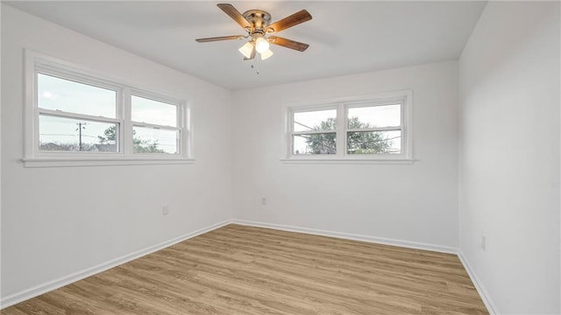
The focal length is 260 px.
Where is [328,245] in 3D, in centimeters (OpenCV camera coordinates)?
(65, 121, 352)

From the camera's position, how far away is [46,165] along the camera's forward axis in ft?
7.59

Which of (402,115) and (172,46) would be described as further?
(402,115)

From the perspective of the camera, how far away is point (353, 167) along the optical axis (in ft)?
12.4

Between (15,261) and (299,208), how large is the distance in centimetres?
323

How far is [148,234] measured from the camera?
3.25 meters

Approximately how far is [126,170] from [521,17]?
3.67 metres

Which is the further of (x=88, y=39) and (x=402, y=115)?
(x=402, y=115)

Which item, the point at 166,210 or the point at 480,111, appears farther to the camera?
the point at 166,210

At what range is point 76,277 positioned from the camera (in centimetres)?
250

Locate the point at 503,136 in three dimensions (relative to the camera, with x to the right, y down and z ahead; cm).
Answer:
(154, -14, 178)

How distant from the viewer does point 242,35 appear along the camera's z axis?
2453 millimetres

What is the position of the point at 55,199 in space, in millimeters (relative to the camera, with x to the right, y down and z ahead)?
(-2084, 394, 2383)

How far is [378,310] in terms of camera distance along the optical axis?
2010mm

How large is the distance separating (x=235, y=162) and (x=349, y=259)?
2621 mm

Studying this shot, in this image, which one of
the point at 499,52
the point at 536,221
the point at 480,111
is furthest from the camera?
the point at 480,111

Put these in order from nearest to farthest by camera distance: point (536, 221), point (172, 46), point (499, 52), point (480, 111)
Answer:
point (536, 221) < point (499, 52) < point (480, 111) < point (172, 46)

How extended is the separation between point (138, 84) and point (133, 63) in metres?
0.24

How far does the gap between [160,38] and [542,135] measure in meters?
3.10

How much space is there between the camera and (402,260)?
3.00m

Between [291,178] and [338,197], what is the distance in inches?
32.6

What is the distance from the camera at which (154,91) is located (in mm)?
3348

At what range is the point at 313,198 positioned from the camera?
4.06 m
